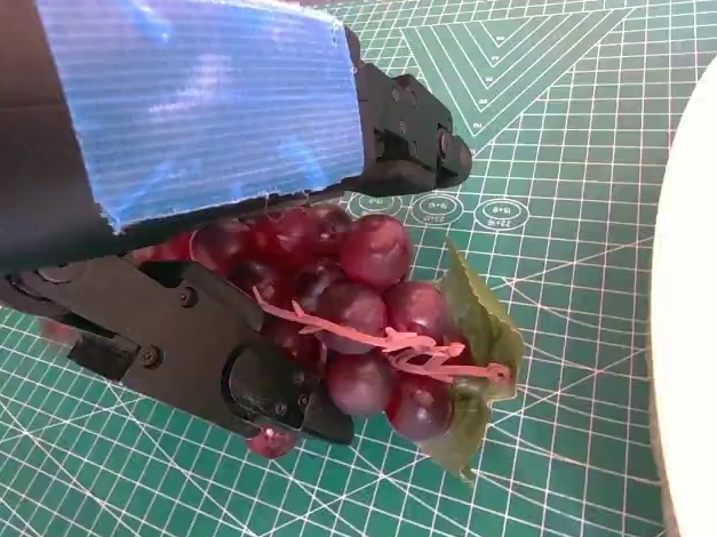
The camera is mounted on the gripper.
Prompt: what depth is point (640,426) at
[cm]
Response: 12.7 centimeters

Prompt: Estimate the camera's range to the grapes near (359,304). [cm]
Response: 11.1 centimeters

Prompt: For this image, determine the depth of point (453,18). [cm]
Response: 26.3 centimeters

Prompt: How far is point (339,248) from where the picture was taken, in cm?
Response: 11.8 centimeters

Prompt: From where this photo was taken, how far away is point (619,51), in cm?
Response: 21.0 centimeters

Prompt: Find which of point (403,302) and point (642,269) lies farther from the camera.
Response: Point (642,269)

